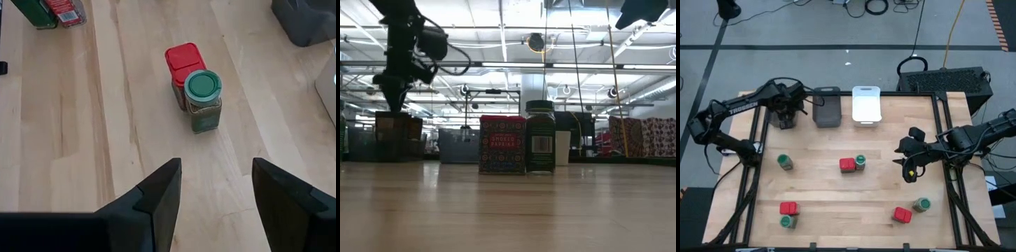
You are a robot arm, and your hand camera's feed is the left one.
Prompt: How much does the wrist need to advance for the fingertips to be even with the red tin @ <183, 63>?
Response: About 22.5 cm

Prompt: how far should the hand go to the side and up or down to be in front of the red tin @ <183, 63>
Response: Left: 2.8 cm, up: 2.8 cm

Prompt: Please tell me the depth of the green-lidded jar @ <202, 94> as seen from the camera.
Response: About 26.4 cm

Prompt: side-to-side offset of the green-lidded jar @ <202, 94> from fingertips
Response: Left: 0.2 cm

